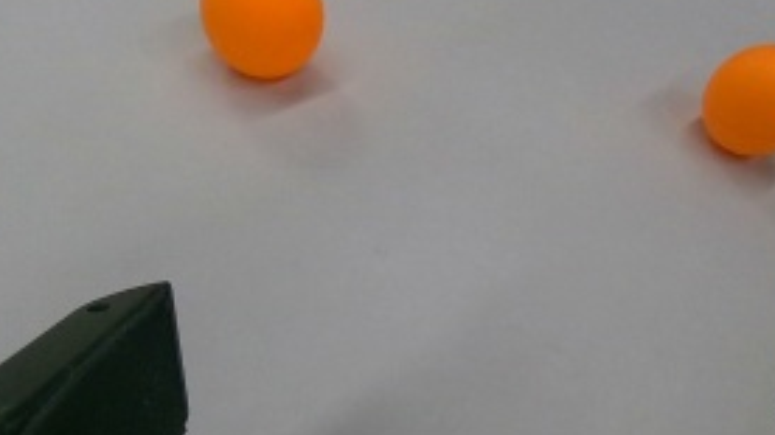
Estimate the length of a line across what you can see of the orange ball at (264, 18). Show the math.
Real size ≈ 3.7 cm
Edge pixels: (203, 18), (321, 18)
Apparent size = 321 − 203 = 118 px
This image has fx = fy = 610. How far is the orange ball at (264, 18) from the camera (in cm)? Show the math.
Distance from the camera = focal length × real size / apparent size = 610 × 3.7 / 118 = 19.1 cm
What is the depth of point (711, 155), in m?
0.239
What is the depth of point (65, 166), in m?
0.179
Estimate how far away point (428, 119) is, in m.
0.220
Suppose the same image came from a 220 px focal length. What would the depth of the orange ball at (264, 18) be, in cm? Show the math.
Distance from the camera = focal length × real size / apparent size = 220 × 3.7 / 118 = 6.9 cm
